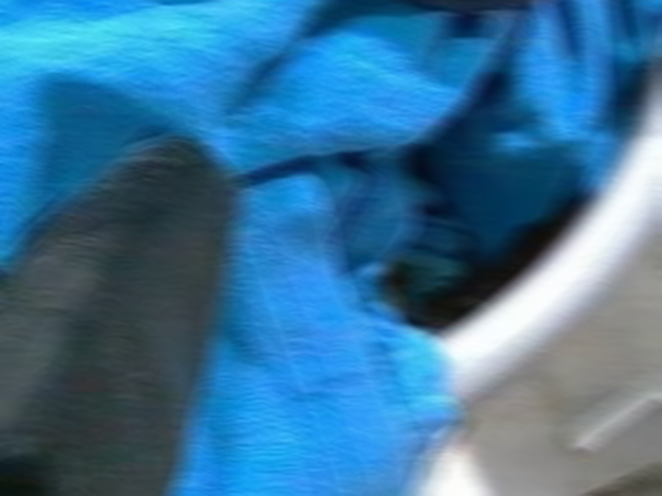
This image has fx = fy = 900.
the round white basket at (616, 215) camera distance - 204 millimeters
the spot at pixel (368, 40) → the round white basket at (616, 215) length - 80 millimeters
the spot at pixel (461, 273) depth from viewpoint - 228 millimeters
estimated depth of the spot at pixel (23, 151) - 131 millimeters
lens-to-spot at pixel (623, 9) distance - 220 millimeters
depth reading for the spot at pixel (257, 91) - 153 millimeters
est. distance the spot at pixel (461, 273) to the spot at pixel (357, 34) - 86 millimeters
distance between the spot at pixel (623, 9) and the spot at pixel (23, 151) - 157 millimeters
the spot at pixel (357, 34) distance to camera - 162 millimeters
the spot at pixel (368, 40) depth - 163 millimeters
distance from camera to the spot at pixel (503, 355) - 181 millimeters
